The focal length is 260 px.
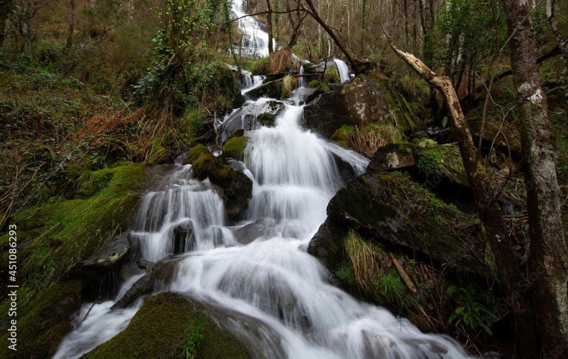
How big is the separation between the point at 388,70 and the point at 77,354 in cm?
1208

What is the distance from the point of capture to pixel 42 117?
5.93 metres

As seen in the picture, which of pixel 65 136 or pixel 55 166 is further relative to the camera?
pixel 65 136

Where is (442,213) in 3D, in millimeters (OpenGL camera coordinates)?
(2297, -495, -3707)

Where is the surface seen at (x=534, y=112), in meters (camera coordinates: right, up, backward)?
(2.09, 0.56, -2.13)

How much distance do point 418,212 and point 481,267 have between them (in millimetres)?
934

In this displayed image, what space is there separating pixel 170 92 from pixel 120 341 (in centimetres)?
707

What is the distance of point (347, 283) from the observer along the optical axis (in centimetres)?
353

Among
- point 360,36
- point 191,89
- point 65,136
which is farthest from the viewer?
point 360,36

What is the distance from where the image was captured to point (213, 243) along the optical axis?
4523 mm

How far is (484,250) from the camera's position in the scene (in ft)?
10.6

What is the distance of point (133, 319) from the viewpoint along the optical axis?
7.38ft

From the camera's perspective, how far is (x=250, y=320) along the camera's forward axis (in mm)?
2955

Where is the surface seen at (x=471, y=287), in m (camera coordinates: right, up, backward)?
(2.23, -1.29, -3.04)

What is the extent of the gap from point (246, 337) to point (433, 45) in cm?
808

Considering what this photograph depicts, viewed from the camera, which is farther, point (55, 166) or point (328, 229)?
point (55, 166)

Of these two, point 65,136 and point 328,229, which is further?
point 65,136

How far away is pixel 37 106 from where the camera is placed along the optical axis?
6230 mm

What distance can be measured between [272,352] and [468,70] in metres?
8.37

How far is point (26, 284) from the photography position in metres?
3.16

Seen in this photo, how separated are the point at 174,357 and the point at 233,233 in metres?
2.83

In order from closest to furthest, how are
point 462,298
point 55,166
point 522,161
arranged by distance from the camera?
point 522,161 → point 462,298 → point 55,166

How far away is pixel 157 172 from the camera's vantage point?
5.68 meters
